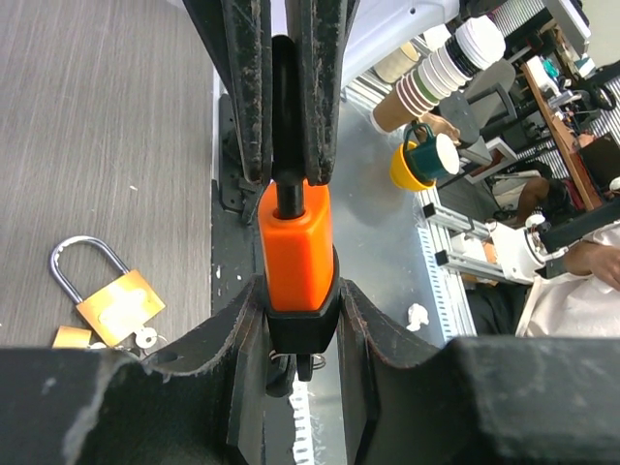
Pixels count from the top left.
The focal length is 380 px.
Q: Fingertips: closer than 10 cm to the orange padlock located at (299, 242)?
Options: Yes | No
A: Yes
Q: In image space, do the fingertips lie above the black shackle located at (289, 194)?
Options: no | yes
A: no
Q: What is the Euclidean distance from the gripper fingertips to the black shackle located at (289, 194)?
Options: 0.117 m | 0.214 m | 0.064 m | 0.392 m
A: 0.064 m
